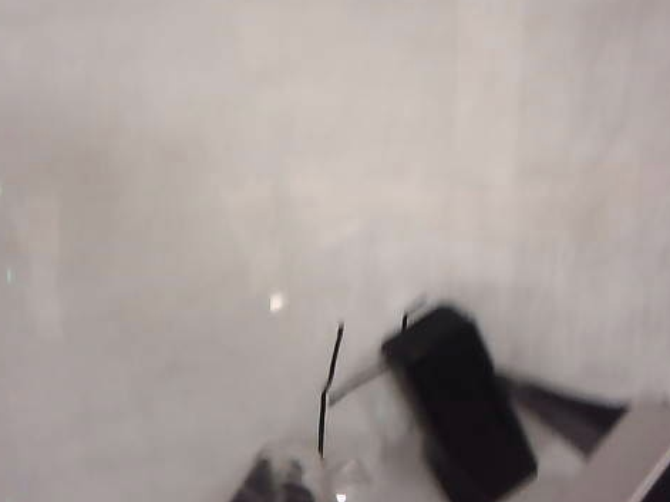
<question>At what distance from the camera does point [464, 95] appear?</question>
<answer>334 millimetres</answer>
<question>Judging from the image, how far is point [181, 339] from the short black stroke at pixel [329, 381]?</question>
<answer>87 millimetres</answer>
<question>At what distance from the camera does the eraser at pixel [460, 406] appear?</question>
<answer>354 millimetres</answer>
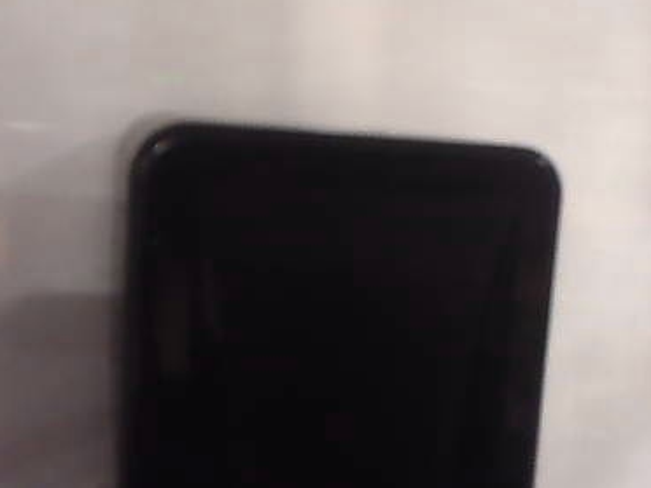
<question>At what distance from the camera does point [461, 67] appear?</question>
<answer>136 millimetres</answer>
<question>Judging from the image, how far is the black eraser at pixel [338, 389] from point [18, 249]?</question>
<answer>43 millimetres</answer>
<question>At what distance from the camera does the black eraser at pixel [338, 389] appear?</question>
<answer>100 millimetres</answer>
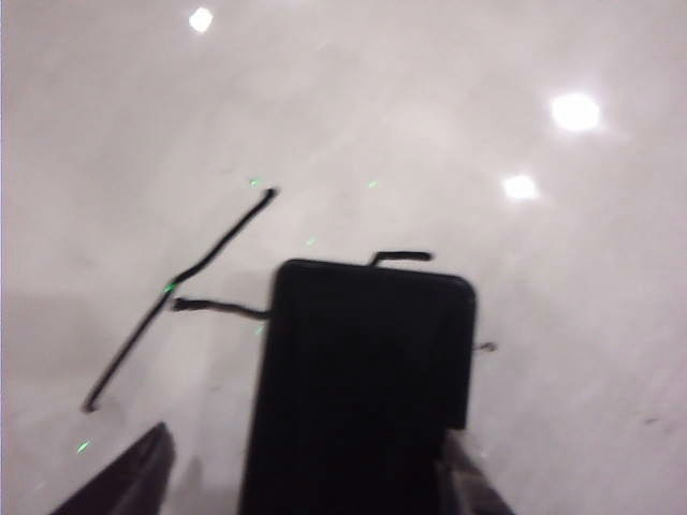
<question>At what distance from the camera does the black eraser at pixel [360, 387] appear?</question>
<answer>128 millimetres</answer>
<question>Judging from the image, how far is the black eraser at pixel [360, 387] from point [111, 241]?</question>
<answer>93 millimetres</answer>
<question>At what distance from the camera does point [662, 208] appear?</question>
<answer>128 millimetres</answer>
